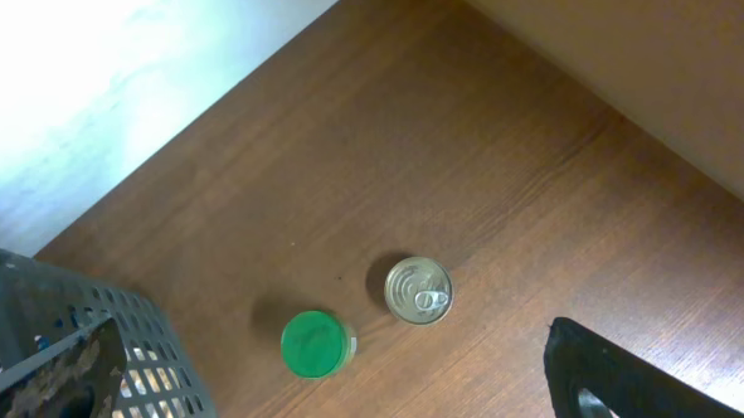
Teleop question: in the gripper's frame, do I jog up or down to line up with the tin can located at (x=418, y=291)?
Move down.

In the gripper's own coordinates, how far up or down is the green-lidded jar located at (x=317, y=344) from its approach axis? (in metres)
It's 0.242 m down in the gripper's frame.

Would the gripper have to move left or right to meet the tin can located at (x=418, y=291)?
The tin can located at (x=418, y=291)? right.

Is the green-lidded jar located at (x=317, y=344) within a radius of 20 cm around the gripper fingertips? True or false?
false

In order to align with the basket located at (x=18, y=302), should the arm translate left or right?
I'm going with left.

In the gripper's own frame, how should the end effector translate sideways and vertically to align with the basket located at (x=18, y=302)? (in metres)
Shift 0.236 m left and 0.128 m down.

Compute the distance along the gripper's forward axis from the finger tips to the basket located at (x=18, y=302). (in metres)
0.162 m forward.

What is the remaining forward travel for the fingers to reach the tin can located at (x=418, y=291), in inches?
I'd say 11.7 in.

